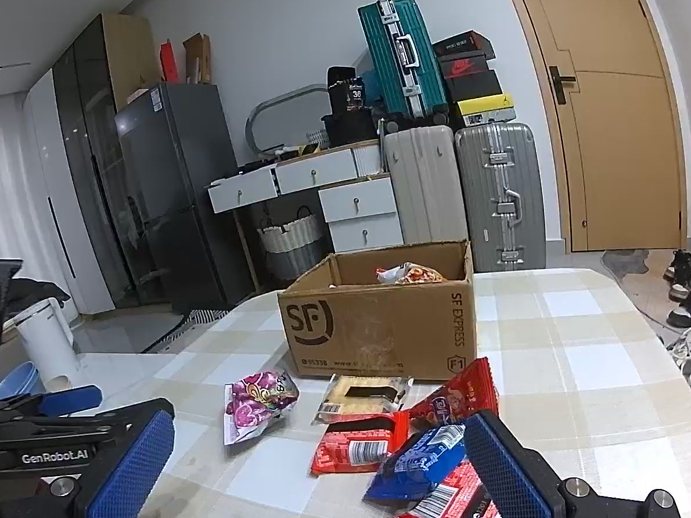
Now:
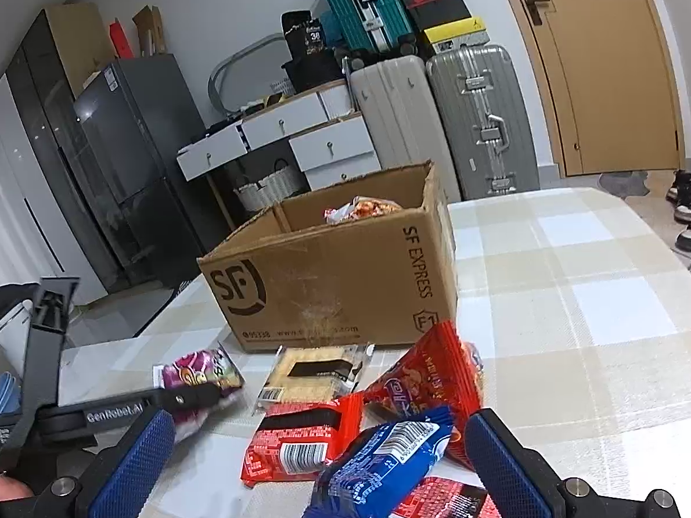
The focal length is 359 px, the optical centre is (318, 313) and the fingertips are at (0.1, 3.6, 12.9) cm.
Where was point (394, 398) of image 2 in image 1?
[437, 412]
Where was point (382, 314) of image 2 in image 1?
[423, 355]
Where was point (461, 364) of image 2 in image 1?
[490, 389]
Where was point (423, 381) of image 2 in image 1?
[463, 398]
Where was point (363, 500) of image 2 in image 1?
[427, 469]
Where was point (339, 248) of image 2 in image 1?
[401, 302]
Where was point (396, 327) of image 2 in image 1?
[432, 367]
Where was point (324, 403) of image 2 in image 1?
[383, 414]
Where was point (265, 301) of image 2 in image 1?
[331, 335]
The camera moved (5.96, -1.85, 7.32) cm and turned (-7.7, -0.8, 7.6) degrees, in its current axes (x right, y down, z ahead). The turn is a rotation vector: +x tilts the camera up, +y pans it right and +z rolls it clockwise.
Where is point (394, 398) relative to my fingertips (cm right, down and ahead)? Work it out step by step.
In image 1: (437, 412)
Lens distortion: too large to triangulate
Estimated depth ≈ 18.9 cm
Right of the camera ≈ 4.1 cm
Down from the camera ≈ 4.6 cm
From the fingertips = (right, down, depth) - fingertips = (4.1, 4.6, 18.9) - (0.1, 3.6, 12.9) = (4.0, 1.0, 6.0) cm
Between the fingers? no
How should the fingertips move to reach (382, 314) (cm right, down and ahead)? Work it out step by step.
In image 1: (423, 355)
Lens distortion: too large to triangulate
Estimated depth ≈ 25.4 cm
Right of the camera = (x - centre x) · depth / focal length = (382 - 318) · 25.4 / 359 = 4.5 cm
Down from the camera = (y - centre y) · depth / focal length = (314 - 313) · 25.4 / 359 = 0.1 cm
From the fingertips = (right, down, depth) - fingertips = (4.5, 0.1, 25.4) - (0.1, 3.6, 12.9) = (4.4, -3.5, 12.5) cm
Between the fingers? no
